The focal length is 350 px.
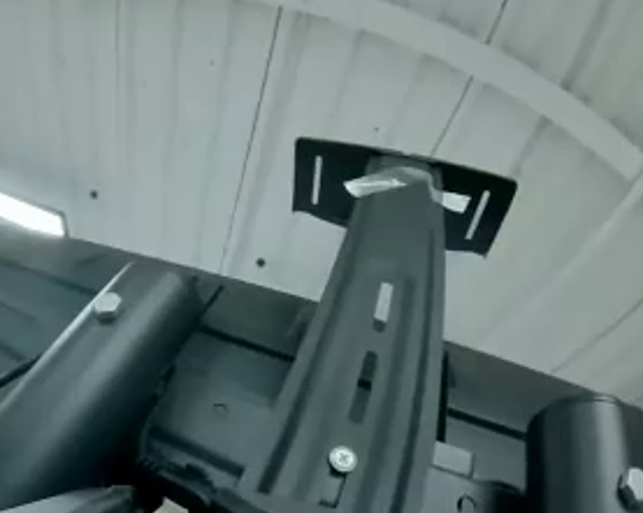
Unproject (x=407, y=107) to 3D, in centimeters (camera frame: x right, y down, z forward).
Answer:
(35.2, -57.2, 143.6)

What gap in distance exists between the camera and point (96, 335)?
11.8 cm

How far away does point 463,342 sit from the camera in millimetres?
2057

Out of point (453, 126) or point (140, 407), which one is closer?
point (140, 407)

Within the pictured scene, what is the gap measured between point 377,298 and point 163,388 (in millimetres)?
139

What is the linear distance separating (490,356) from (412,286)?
0.23 meters

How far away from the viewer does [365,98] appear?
1.44 metres

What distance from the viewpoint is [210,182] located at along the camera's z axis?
1.79 metres

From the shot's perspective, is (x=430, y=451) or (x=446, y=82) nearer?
(x=430, y=451)

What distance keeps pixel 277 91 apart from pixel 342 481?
1561 mm

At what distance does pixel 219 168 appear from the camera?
172.8 centimetres

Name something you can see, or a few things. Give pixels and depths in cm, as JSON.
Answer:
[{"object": "screen stand", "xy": [386, 309], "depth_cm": 22.3}]

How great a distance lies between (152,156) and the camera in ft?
5.69

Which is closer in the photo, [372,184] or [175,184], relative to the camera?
[372,184]

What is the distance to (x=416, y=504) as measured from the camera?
13.7cm

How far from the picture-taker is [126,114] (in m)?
1.61

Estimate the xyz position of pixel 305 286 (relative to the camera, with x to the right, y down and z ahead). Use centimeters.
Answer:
(-8.8, 17.2, 207.7)

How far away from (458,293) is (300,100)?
1188 mm
